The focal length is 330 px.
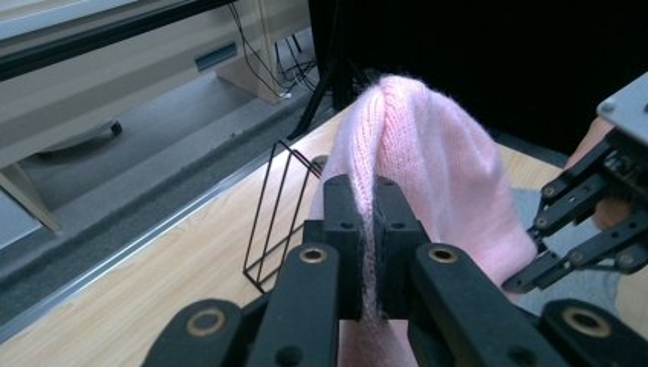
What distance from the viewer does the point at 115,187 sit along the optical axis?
1.450 meters

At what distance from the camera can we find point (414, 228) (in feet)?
0.261

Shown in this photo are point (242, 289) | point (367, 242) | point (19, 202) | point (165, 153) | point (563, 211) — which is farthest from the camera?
point (165, 153)

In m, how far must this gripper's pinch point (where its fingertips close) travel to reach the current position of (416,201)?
0.029

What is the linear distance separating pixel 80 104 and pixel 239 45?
69.9 centimetres

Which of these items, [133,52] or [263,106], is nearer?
[133,52]

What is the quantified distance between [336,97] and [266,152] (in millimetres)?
473

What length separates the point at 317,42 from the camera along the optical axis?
159.0 cm

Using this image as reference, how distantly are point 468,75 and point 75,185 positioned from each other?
5.868ft

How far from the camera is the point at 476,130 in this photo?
0.170 meters

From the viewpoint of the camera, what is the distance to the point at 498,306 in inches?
2.23

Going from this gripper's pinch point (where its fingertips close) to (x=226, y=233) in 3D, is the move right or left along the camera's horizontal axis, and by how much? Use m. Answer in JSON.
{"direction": "left", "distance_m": 0.158}

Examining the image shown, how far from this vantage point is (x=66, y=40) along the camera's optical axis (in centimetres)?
78.9

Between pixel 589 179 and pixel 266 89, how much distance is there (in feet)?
5.808

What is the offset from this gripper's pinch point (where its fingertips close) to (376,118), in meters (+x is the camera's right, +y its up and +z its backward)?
(0.008, 0.029, -0.003)

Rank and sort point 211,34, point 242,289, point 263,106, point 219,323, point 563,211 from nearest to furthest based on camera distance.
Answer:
point 219,323, point 563,211, point 242,289, point 211,34, point 263,106

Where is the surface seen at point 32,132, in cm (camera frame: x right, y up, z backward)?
(-97.5, 17.0, -110.3)

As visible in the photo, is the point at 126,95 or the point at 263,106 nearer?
the point at 126,95

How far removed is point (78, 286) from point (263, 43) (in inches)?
50.51

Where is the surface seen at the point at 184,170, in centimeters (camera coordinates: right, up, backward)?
(-63.1, 5.6, -150.1)

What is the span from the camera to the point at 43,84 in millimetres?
1064

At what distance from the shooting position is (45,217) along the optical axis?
123.8 cm

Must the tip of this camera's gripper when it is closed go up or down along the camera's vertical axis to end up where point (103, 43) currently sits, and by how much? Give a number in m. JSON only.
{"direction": "up", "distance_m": 0.364}

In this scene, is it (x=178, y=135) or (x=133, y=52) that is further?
(x=178, y=135)

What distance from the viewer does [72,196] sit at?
56.10 inches

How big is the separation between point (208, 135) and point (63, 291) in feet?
2.916

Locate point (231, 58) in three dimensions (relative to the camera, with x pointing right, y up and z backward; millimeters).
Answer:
(-427, 578, -1539)
